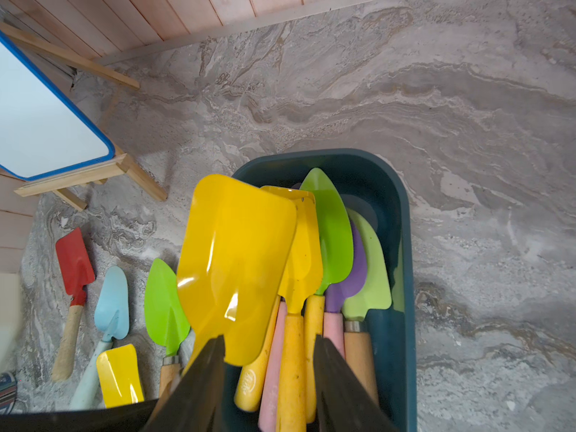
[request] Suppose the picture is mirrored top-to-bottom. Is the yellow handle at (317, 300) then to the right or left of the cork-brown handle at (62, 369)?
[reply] right
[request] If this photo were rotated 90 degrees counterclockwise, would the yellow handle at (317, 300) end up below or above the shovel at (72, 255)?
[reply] above
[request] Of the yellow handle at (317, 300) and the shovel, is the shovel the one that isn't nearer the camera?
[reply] yes
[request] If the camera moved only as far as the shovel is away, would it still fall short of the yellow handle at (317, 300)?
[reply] no
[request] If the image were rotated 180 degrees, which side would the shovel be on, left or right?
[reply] right
